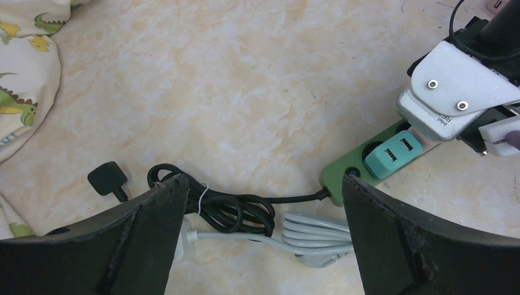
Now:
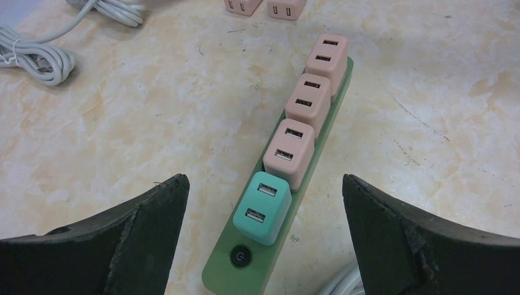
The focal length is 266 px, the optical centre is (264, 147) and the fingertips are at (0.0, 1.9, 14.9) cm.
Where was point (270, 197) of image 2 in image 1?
[406, 150]
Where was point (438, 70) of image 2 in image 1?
out of view
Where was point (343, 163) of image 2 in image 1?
[458, 163]
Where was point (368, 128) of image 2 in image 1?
[499, 153]
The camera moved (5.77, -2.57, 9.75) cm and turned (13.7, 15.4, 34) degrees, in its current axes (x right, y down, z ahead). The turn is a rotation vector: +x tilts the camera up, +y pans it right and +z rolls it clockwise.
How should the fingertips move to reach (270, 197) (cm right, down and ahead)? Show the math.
Same point in image 1: (406, 150)
Lens distortion: small
Without the rotation = (406, 150) rotated by (-13.7, -15.4, -34) degrees = (325, 154)
Disparity in x = 325 - 270 = 55 px
Pixels from centre = 325 - 264 = 61 px
Depth = (focal length * move right - pixels from centre * move ahead) / disparity = (266 * 5.77 - 61 * 9.75) / 55 = (1534.82 - 594.75) / 55 = 940.07 / 55 = 17.1 cm
Right of the camera = (x - centre x) * depth / focal length = (270 - 264) * 17.1 / 266 = 0.4 cm
Down from the camera = (y - centre y) * depth / focal length = (197 - 147) * 17.1 / 266 = 3.2 cm
From the fingertips = (right, down, depth) - fingertips = (0.4, 3.2, 17.1) - (0.0, 1.9, 14.9) = (0.4, 1.3, 2.2) cm
Between the fingers? no
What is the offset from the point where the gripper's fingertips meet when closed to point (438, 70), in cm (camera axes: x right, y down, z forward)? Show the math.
Same point in image 1: out of view, so can't triangulate
Estimated depth: about 28.4 cm
Right of the camera: about 18.8 cm
Down from the camera: about -8.3 cm
From the fingertips = (right, down, depth) - fingertips = (18.8, -8.3, 28.4) - (0.0, 1.9, 14.9) = (18.8, -10.2, 13.5) cm
Between the fingers? no
